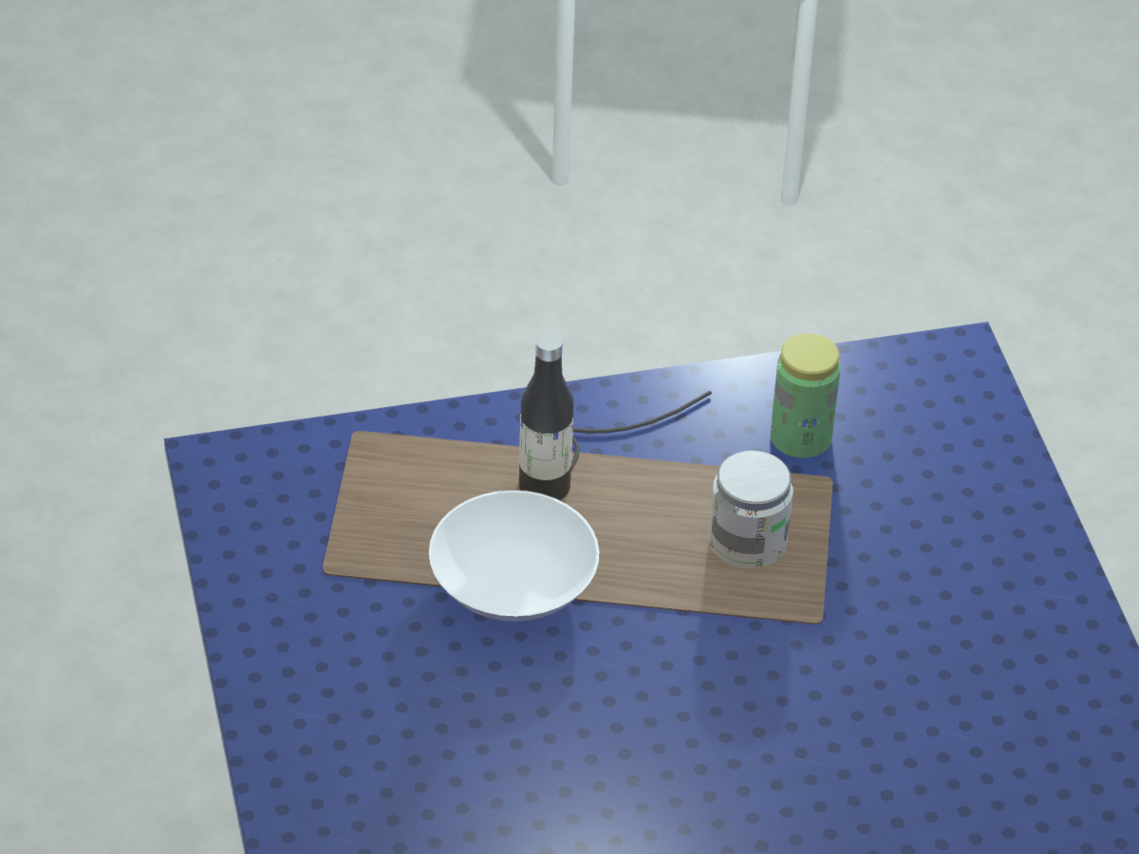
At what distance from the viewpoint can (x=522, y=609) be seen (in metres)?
3.577

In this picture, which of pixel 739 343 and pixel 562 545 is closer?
pixel 562 545

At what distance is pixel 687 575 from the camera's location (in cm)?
362.6

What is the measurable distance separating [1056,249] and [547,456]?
1.827 m

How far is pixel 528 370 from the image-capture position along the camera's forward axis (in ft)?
16.433

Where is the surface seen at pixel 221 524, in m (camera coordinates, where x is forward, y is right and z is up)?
(3.666, -0.397, -0.111)

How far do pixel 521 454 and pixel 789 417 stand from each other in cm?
31.6

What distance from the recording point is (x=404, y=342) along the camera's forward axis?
16.555ft

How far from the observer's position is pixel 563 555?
362.3 cm

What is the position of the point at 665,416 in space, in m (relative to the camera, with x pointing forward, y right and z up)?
(3.798, 0.114, 0.013)

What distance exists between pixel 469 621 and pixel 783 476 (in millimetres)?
385

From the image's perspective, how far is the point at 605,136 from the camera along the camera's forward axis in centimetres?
541.1

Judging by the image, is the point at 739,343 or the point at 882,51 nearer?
the point at 739,343

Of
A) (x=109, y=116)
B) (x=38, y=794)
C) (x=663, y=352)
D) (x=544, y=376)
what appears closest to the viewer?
(x=544, y=376)

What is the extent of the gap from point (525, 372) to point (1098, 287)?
94.8cm

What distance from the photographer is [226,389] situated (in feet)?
16.275

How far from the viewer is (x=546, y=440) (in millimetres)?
3624
